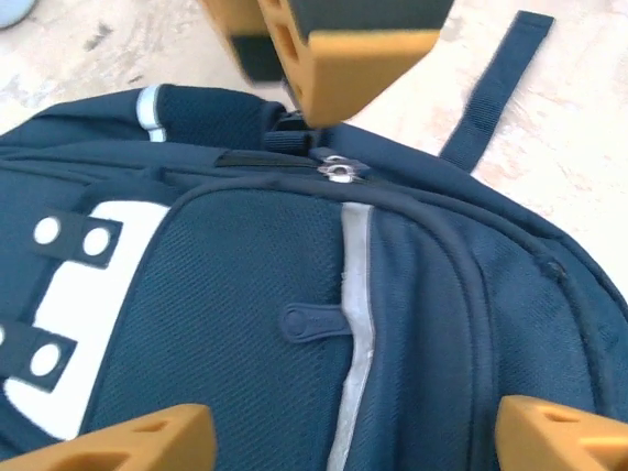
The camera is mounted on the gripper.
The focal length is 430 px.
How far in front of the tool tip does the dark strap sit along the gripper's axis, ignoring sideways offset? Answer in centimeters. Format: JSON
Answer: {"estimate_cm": 23}
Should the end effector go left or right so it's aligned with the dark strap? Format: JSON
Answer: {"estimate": "right"}
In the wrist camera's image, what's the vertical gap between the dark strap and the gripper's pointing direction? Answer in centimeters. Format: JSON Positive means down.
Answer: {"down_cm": -5}
